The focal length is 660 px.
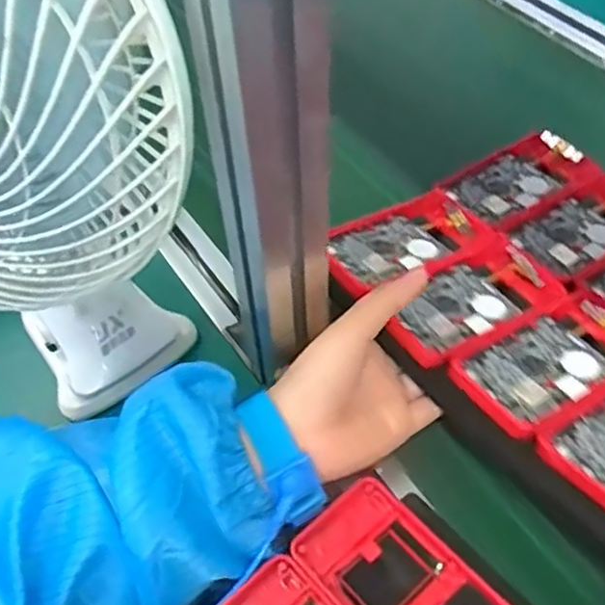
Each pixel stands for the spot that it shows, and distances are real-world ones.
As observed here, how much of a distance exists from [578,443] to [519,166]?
0.261 metres

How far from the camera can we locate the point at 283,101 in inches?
11.08

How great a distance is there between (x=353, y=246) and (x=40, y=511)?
10.27 inches

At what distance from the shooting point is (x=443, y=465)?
0.407 metres

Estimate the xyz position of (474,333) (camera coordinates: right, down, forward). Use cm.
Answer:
(10.4, 2.1, 41.6)

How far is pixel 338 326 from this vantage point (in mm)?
368

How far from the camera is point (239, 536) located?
0.317 meters

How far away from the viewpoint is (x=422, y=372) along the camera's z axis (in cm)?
40.0

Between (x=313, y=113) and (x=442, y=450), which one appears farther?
(x=442, y=450)

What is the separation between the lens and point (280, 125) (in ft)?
0.950

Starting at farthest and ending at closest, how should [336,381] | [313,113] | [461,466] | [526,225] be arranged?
1. [526,225]
2. [461,466]
3. [336,381]
4. [313,113]

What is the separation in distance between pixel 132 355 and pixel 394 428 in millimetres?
179

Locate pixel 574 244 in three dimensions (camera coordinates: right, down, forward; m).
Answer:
(0.189, -0.038, 0.490)

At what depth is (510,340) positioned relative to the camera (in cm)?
41.2

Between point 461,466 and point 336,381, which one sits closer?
point 336,381

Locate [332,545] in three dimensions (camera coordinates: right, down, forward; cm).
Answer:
(1.5, 12.8, 34.0)

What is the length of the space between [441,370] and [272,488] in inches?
5.05

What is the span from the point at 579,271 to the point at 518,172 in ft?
0.350

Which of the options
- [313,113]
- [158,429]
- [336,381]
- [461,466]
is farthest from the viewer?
[461,466]

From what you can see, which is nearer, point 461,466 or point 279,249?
point 279,249

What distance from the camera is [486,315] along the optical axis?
42.8 cm

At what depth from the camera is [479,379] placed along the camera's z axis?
15.44 inches

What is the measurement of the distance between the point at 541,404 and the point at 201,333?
0.228m
